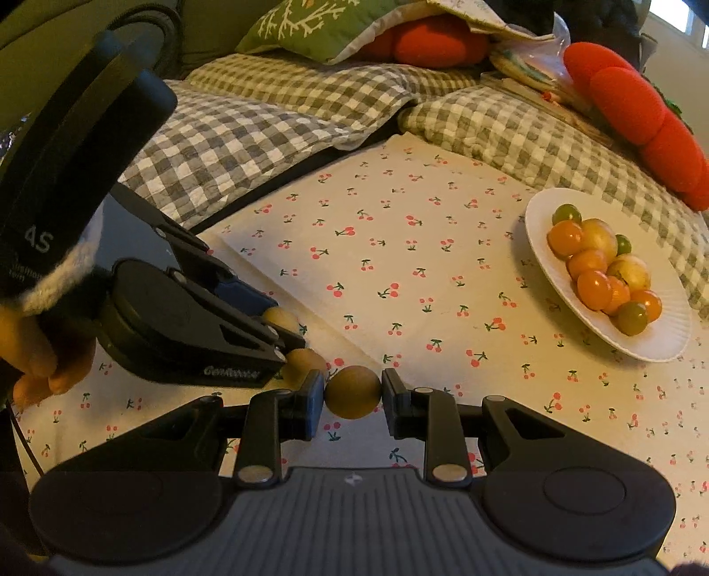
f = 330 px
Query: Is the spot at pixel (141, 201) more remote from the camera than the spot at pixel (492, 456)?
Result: yes
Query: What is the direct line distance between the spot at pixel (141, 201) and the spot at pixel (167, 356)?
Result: Around 0.118 metres.
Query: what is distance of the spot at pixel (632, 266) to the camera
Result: Somewhere near 0.228 metres.
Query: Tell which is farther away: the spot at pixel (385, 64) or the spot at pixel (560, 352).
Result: That would be the spot at pixel (385, 64).
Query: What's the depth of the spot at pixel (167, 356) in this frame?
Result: It's 0.087 metres away.
